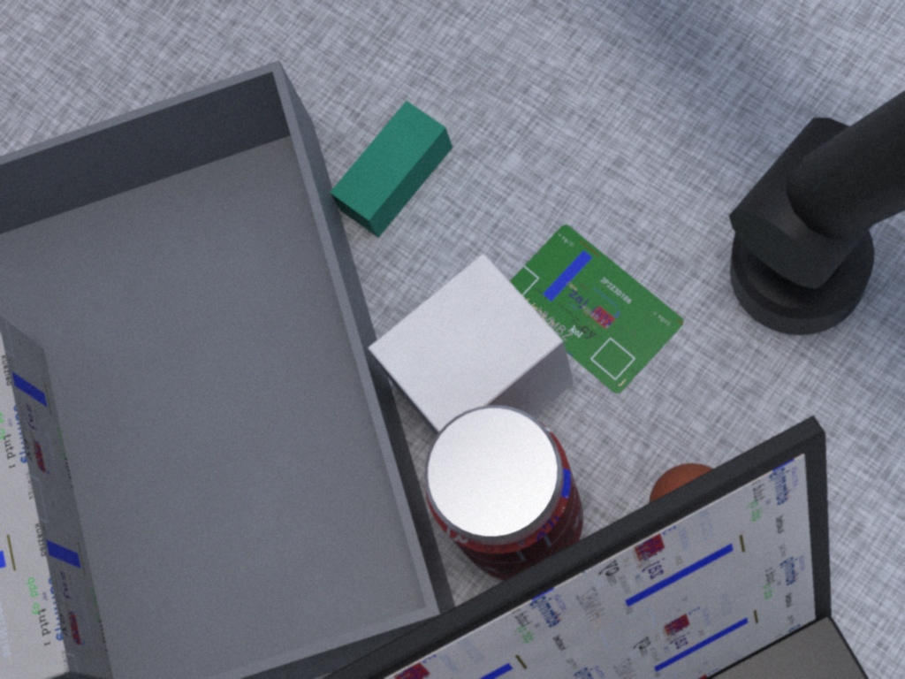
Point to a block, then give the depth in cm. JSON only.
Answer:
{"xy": [391, 169], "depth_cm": 77.9}

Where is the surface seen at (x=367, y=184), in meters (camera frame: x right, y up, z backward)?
(-0.046, 0.084, -0.779)

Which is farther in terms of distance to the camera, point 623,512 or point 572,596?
point 623,512

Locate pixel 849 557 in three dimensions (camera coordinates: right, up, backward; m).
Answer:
(0.196, -0.107, -0.711)

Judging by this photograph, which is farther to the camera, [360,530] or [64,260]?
[64,260]

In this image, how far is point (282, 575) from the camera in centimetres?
74.7

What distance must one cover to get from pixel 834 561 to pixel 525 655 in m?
0.23

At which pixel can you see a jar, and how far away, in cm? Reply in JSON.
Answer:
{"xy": [502, 489], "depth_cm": 62.2}

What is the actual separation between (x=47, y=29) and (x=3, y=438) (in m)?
0.28

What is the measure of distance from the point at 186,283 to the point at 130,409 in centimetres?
7.7

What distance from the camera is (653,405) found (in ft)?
2.45

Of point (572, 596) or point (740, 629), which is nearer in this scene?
point (572, 596)

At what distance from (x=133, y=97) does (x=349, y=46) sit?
0.13m

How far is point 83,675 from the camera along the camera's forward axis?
0.70 metres

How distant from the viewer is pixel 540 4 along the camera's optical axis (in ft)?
2.71

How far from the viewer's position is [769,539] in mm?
569

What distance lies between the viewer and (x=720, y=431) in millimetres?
739

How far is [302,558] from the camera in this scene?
0.75 m

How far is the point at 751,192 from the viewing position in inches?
25.87
